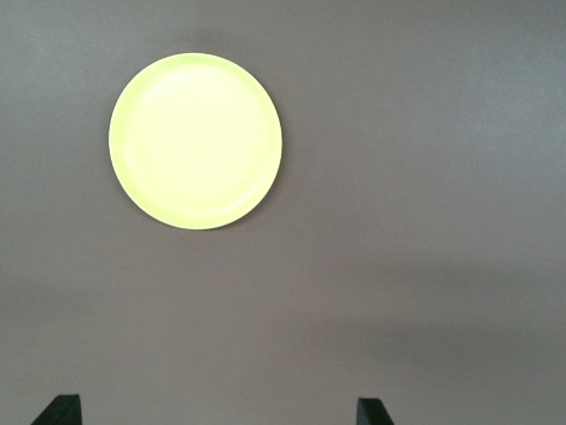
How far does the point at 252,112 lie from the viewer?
1.655 ft

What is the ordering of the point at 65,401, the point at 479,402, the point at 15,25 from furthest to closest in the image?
the point at 479,402
the point at 15,25
the point at 65,401

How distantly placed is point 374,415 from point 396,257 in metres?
0.42

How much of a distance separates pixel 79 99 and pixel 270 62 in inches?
8.37

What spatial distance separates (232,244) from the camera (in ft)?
1.75

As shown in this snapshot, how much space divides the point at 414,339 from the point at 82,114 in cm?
46.0

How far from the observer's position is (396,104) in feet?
1.70

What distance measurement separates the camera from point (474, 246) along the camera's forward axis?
1.781ft

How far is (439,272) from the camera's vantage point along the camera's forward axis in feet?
1.79

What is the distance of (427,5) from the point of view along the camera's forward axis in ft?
1.65

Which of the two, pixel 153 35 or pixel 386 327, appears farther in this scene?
pixel 386 327

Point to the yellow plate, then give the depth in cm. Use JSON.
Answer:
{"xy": [196, 141], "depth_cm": 50.9}

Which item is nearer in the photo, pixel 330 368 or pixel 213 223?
pixel 213 223

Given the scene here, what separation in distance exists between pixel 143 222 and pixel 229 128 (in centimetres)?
14.6

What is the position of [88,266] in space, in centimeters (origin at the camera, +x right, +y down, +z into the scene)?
(-22.7, 6.3, 53.1)

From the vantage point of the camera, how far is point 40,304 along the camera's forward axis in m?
0.54

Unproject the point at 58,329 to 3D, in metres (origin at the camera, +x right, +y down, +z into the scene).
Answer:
(-0.271, 0.141, 0.540)

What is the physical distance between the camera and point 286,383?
560mm
